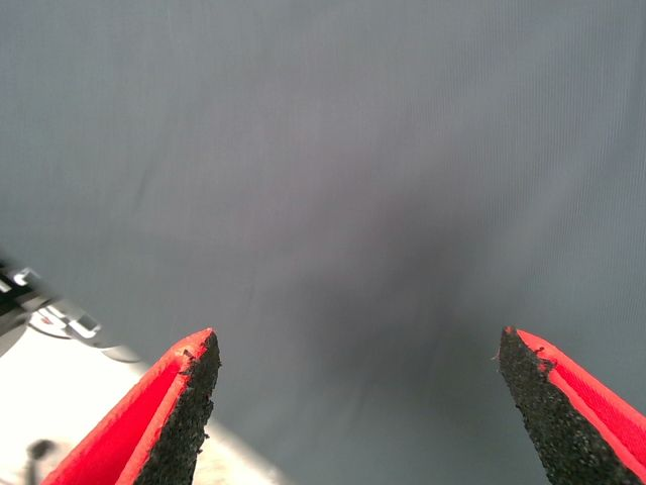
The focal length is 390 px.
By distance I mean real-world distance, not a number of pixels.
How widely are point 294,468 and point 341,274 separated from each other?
0.14 meters

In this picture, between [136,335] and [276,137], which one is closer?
[276,137]

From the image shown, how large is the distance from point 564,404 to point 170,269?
18.4 centimetres

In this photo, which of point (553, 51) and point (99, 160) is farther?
point (99, 160)

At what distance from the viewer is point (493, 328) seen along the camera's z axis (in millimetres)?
197

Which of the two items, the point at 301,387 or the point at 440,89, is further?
the point at 301,387

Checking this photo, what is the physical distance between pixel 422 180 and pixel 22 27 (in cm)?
18.8

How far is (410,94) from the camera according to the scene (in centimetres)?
16.4

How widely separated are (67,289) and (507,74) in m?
0.24

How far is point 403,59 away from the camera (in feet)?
0.52

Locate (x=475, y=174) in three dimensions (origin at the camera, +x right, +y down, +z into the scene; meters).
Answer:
(0.067, -0.034, 0.172)

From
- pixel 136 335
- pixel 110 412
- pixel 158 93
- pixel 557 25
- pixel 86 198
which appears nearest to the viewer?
pixel 110 412

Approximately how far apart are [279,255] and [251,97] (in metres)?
0.07

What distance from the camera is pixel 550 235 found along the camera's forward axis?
17.9 centimetres

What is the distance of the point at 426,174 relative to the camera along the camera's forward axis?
6.87 inches

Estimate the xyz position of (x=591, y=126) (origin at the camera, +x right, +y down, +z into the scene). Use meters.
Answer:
(0.112, -0.052, 0.162)

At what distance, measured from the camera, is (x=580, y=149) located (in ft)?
0.54

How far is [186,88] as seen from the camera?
0.17 m

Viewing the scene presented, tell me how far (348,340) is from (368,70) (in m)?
0.13

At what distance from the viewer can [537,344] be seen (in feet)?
0.28

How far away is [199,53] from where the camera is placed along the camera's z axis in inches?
6.52

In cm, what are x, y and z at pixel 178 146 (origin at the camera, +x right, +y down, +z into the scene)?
(-6.9, -4.8, 18.0)

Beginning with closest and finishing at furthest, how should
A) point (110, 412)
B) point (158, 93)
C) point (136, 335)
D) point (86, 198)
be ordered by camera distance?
point (110, 412)
point (158, 93)
point (86, 198)
point (136, 335)
